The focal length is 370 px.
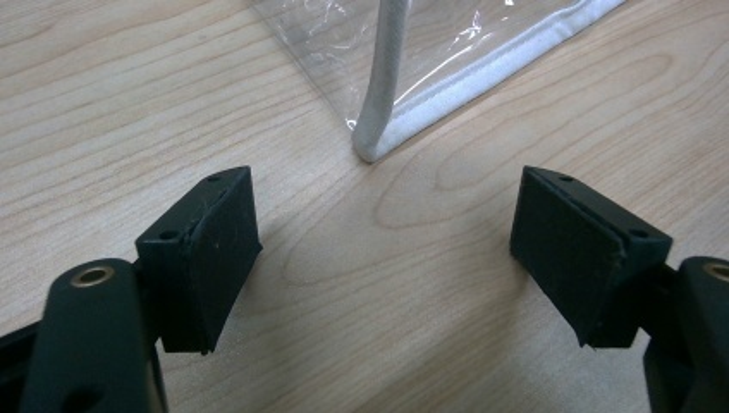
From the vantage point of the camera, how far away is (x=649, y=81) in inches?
5.15

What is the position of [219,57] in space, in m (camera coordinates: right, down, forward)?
(-0.051, -0.052, 0.130)

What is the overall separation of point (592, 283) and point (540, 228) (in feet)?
0.058

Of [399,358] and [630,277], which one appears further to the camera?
[399,358]

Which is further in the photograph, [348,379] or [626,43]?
[626,43]

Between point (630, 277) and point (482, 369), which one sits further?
point (482, 369)

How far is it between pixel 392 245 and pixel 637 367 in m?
0.067

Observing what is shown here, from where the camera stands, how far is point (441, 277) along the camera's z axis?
9.9 centimetres

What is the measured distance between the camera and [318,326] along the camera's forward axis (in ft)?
0.306

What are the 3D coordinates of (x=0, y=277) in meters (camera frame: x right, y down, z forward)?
(-0.095, 0.018, 0.096)

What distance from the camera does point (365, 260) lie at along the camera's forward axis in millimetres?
101

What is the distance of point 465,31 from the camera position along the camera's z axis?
0.139 metres

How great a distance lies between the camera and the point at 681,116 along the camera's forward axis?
4.90 inches

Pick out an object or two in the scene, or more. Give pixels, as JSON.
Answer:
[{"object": "transparent plastic bag", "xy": [404, 95]}]

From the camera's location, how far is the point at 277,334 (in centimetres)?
9.2

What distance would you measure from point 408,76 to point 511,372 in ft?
0.314

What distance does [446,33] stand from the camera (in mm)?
138
